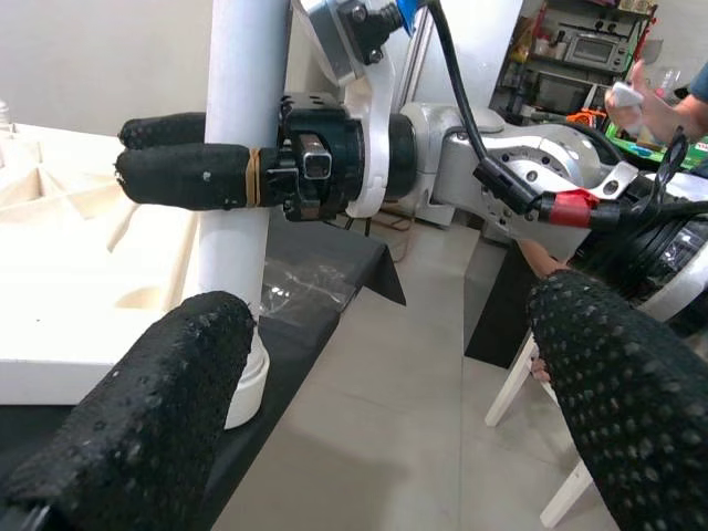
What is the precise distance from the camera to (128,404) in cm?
6.0

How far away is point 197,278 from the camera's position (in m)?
0.260

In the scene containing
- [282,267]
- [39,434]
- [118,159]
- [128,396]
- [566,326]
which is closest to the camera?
[128,396]

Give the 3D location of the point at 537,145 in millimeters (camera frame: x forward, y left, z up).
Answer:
(213, -85, 57)

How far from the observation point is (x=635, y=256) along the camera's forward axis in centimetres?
21.3

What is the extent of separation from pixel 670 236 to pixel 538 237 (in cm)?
5.7

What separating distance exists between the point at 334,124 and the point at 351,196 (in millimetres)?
34

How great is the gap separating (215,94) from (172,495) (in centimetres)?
18.2

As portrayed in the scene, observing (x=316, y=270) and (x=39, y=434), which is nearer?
(x=39, y=434)

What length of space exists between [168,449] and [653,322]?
0.080 metres

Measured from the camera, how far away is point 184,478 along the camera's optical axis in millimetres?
68

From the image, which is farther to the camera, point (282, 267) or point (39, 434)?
point (282, 267)

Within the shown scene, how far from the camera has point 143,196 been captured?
0.637ft

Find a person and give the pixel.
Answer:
(677, 118)

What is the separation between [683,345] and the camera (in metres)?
0.070

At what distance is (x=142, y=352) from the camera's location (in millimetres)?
70

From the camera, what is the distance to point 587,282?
9.2 centimetres

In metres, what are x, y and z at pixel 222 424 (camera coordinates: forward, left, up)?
(0.082, 0.025, -0.029)
